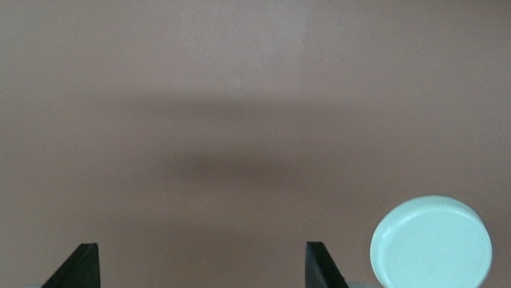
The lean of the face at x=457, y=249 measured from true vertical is 87°.
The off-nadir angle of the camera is 14°.
